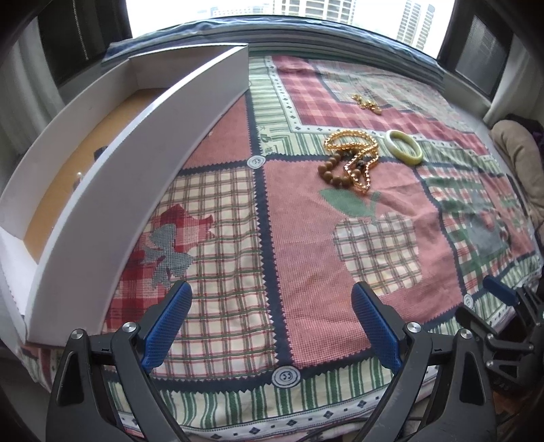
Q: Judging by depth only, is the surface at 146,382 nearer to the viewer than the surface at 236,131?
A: Yep.
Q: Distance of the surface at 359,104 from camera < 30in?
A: Yep.
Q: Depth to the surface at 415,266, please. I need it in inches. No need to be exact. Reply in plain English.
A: The range from the camera to the surface at 415,266 is 8in.
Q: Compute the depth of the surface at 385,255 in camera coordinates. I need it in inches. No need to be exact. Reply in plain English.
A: From the lens, the surface at 385,255 is about 8in away.
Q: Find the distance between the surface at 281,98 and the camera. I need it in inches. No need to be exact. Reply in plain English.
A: The surface at 281,98 is at a depth of 13in.
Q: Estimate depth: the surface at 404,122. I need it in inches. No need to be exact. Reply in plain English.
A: The distance from the camera to the surface at 404,122 comes out to 13in.
